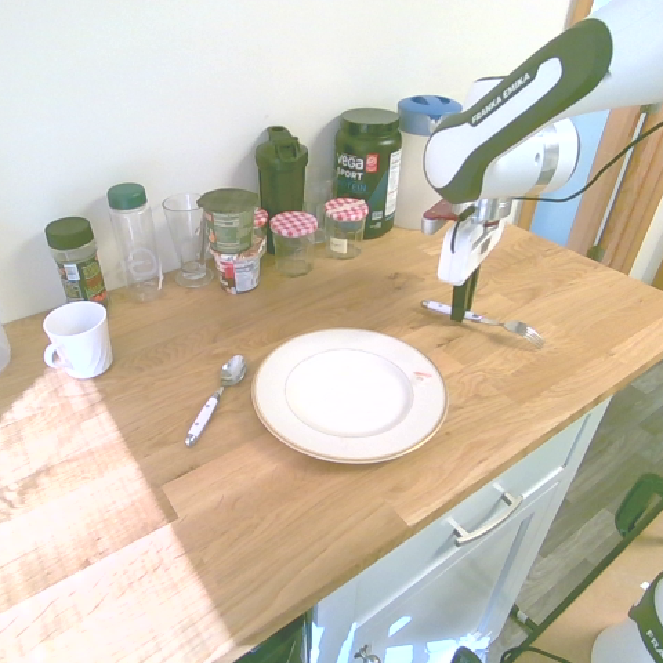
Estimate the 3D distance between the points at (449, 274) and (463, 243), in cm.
4.5
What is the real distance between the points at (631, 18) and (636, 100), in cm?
6.5
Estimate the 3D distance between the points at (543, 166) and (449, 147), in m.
0.11
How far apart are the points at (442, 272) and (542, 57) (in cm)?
30.6
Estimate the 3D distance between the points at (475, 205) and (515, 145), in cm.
19.1
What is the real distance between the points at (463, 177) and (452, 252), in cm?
14.3
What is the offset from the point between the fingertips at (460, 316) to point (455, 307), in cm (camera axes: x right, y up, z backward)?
-1.5, 1.4, 2.0
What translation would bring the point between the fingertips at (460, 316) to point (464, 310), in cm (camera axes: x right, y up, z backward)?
-0.2, 1.0, 2.7
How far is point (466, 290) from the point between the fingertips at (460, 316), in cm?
6.3
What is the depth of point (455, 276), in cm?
73.1
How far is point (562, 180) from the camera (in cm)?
63.1
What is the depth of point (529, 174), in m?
0.61
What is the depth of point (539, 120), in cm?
49.8
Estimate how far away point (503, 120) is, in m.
0.53
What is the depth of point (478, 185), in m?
0.60
